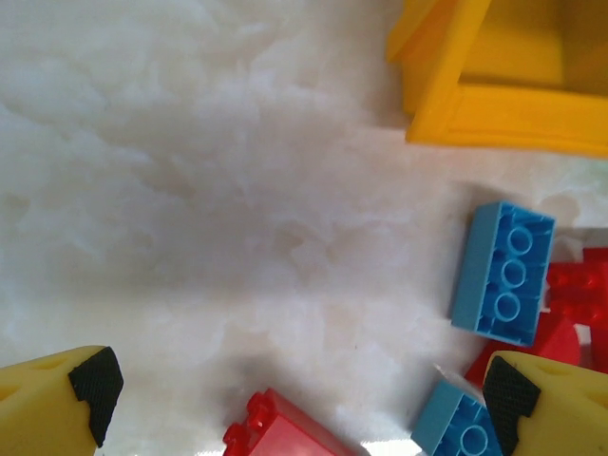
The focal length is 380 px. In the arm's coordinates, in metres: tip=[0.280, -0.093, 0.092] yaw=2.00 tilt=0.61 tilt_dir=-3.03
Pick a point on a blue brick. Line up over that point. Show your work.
Blue brick: at (503, 271)
Going straight down, the gripper lands at: (262, 325)
Offset right in the picture ≈ 0.110 m
Offset up in the picture ≈ 0.026 m
Picture right, in the arm's axes = (cos(yaw), sin(yaw)) = (cos(2.00), sin(2.00)) = (-0.416, 0.909)
Picture up, in the arm's axes = (-sin(yaw), cos(yaw)) = (-0.909, -0.416)
Move = offset right × picture right + offset up × picture up = 0.110 × (-0.416, 0.909) + 0.026 × (-0.909, -0.416) = (-0.069, 0.089) m
Target = tip + move = (0.280, -0.093) + (-0.069, 0.089) = (0.211, -0.004) m
Distance to move = √((-0.069)² + 0.089²) = 0.113 m
Lined up before the move (within 0.02 m)? 0.113 ≥ 0.02, so no
